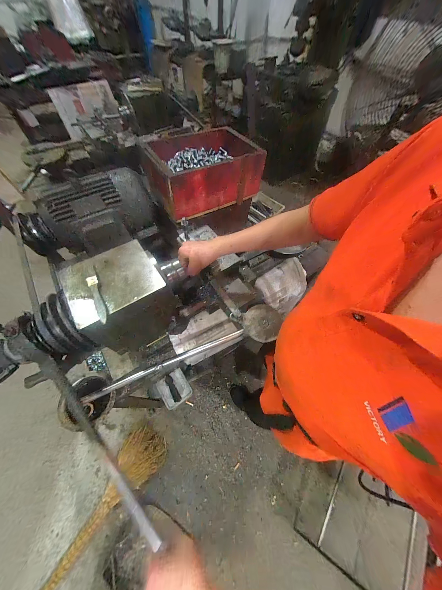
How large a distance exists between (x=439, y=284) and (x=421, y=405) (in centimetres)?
9.2

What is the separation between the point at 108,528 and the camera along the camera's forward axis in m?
0.881

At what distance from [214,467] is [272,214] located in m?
1.371

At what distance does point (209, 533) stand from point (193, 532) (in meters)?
0.075

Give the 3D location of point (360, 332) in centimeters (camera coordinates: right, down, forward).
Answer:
(14.1, 3.9, 19.7)

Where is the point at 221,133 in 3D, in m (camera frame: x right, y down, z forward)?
(0.001, -0.615, 0.739)

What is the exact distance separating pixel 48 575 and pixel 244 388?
3.757 ft

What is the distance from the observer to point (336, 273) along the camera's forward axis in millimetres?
258

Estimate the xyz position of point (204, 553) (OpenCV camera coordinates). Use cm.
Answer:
(-7.1, 114.6, 85.8)

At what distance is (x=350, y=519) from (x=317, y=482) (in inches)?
8.90

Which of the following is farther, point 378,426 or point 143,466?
point 143,466

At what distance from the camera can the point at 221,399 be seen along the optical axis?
1214mm

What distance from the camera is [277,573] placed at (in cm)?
84.6

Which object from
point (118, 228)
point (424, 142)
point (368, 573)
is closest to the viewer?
point (424, 142)

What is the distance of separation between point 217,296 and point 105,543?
1.228 meters

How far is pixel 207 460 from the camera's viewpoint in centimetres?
105.9

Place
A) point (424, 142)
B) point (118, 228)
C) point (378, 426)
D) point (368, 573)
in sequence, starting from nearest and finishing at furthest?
point (378, 426) < point (424, 142) < point (118, 228) < point (368, 573)

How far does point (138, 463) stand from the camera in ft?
3.227

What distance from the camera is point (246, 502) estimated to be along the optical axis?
0.985 meters

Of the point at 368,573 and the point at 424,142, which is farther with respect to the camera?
the point at 368,573

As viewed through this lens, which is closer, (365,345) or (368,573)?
(365,345)

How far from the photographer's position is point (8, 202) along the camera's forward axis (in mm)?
644

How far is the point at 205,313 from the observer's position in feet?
2.146
